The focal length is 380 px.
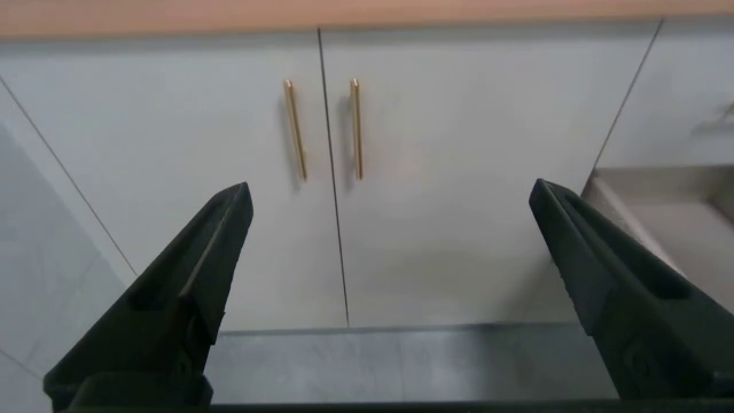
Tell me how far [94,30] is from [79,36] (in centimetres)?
2.1

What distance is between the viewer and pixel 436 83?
490 millimetres

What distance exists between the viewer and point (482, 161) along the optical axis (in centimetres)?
58.0

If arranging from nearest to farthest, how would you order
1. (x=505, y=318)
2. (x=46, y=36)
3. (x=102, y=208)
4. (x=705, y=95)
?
(x=46, y=36) < (x=705, y=95) < (x=102, y=208) < (x=505, y=318)

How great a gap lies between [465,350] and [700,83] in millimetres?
732

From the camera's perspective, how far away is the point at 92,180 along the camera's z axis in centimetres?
57.9

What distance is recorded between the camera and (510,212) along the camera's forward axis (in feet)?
2.155

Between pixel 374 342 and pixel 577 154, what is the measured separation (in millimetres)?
667

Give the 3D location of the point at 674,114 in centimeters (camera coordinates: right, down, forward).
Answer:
(46.0, -14.1, 53.4)

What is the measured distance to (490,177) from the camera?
60.2cm

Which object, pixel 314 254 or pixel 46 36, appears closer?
pixel 46 36

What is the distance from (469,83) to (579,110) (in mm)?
174

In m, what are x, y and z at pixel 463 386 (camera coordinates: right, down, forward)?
(0.249, 0.423, 0.892)

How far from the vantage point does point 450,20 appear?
0.429 meters

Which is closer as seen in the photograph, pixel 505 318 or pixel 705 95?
pixel 705 95

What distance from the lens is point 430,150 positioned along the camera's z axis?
56.3cm

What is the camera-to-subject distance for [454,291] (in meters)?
0.810

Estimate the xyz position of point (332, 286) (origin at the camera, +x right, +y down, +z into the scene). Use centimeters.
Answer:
(-6.1, 15.8, 78.2)

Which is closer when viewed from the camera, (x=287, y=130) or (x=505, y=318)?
(x=287, y=130)

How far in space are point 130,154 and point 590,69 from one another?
2.149ft

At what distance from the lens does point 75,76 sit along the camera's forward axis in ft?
1.541

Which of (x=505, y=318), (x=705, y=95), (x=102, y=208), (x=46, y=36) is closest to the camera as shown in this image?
(x=46, y=36)

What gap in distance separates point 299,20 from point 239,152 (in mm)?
214
